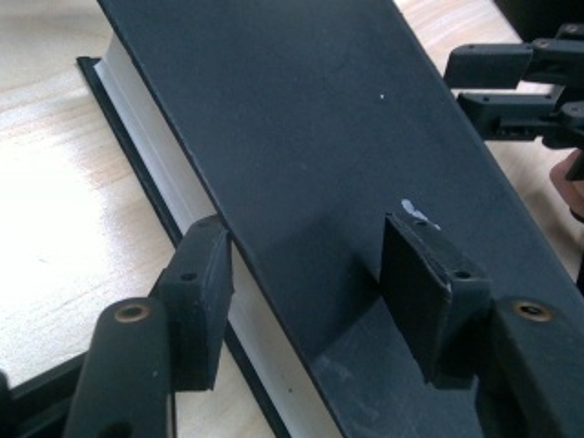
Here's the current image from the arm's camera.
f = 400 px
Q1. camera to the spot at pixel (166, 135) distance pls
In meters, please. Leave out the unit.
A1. 0.103

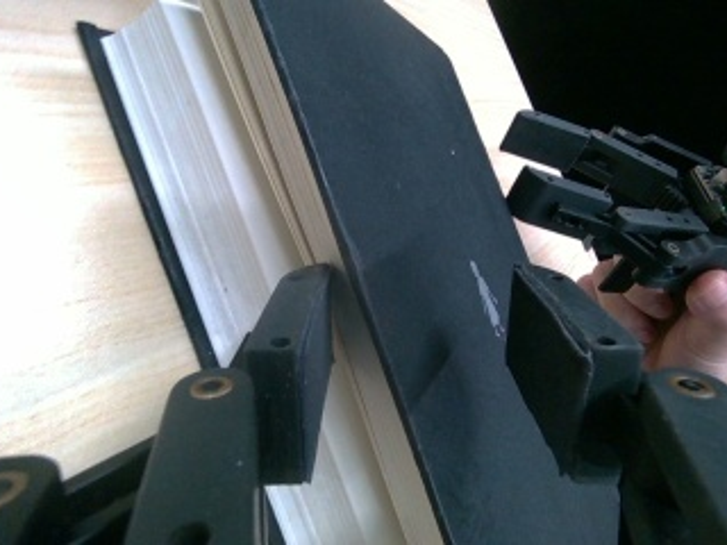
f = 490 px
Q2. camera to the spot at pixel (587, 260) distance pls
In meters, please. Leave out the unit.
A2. 0.464

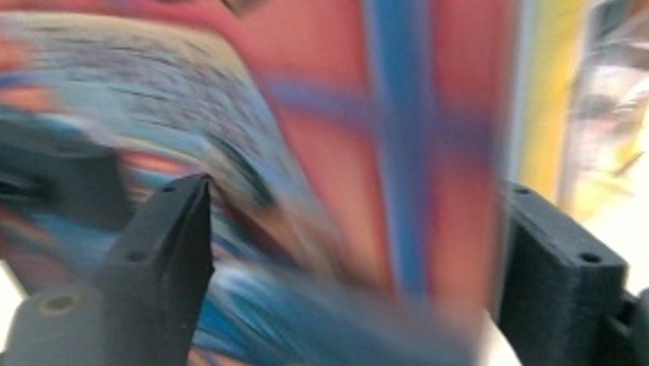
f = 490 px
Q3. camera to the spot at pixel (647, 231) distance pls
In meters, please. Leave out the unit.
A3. 0.323

